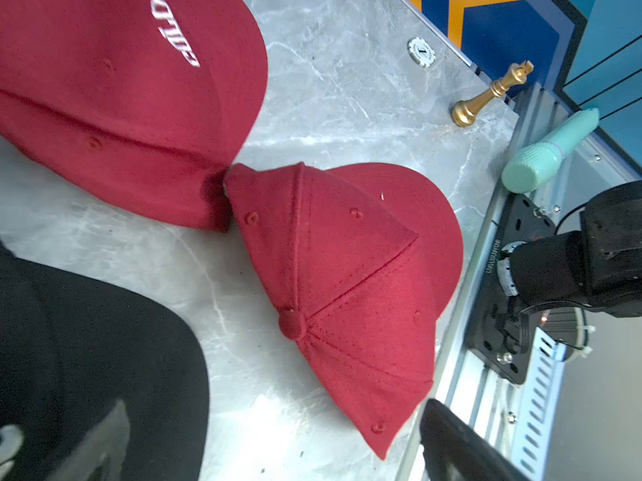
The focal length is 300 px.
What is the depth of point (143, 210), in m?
0.185
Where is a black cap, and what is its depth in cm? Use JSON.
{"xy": [18, 354], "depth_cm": 16.3}
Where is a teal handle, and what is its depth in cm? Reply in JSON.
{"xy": [546, 148], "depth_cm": 34.4}
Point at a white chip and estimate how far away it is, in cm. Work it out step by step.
Position in the image: (420, 51)
Edges: (410, 39), (431, 64)
Size in pixels = sqrt((431 - 410)**2 + (64 - 39)**2) = 33 px
True size ~ 3.9 cm
Distance = focal length * true size / size in pixels = 300 * 3.9 / 33 = 35.5 cm
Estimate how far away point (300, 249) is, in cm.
16.5
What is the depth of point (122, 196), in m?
0.177
